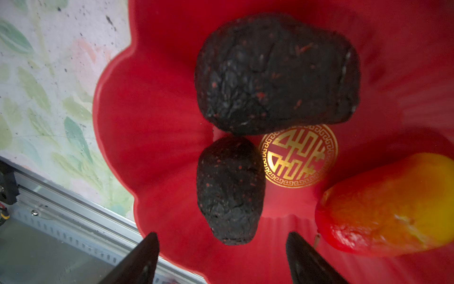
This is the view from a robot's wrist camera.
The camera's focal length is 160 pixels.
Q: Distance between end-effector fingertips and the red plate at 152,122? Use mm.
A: 81 mm
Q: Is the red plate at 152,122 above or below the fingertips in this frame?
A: Above
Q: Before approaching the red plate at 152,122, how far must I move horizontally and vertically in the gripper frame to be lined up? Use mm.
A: 47 mm left, then 55 mm up
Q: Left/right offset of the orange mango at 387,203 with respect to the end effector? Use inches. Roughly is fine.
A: 4 in right
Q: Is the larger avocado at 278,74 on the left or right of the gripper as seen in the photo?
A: Right
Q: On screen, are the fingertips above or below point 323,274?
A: Above
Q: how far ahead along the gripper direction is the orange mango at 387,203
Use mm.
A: 7 mm
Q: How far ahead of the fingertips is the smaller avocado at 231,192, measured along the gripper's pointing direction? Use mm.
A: 8 mm
